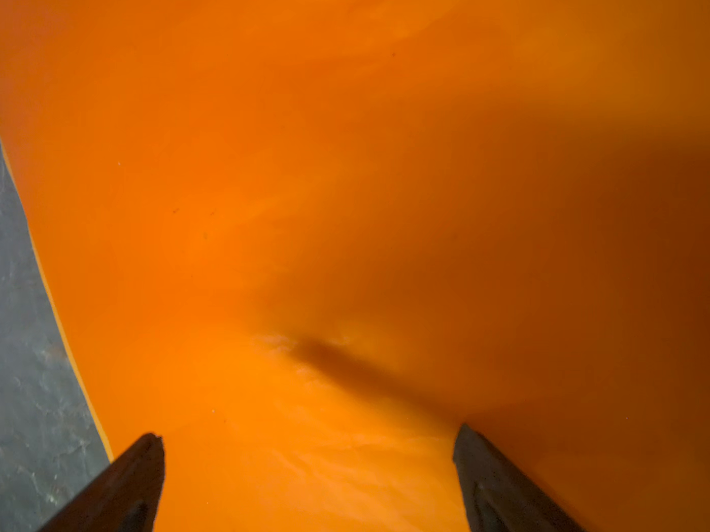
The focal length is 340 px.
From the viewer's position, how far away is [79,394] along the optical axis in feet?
0.596

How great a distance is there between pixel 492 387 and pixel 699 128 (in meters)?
0.069

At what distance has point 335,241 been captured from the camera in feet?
0.364

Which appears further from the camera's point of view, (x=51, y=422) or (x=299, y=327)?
(x=51, y=422)

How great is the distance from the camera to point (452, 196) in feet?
0.319

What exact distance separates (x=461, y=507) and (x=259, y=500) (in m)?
0.077

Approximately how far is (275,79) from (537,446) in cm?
12.7

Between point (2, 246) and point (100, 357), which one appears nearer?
point (100, 357)

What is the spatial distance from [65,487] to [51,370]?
0.230 feet

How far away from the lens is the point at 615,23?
0.082 metres

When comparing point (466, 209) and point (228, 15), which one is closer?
point (466, 209)

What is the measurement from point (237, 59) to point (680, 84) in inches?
4.78

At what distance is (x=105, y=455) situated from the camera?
17.6cm

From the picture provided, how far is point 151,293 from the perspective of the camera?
5.78 inches

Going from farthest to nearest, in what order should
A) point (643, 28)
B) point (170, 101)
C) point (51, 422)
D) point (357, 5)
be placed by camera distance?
1. point (51, 422)
2. point (170, 101)
3. point (357, 5)
4. point (643, 28)

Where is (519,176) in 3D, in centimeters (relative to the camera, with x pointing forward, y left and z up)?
(9.1, -4.0, 2.1)

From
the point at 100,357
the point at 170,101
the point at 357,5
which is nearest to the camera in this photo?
the point at 357,5

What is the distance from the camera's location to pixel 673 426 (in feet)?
0.282

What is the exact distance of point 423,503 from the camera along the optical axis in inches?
4.25

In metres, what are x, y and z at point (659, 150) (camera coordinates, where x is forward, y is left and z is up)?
(0.082, -0.064, 0.023)

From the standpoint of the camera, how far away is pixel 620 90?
3.27 inches

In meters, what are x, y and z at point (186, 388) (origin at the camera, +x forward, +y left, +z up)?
(0.144, 0.075, -0.051)

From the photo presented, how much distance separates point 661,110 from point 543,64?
0.025m
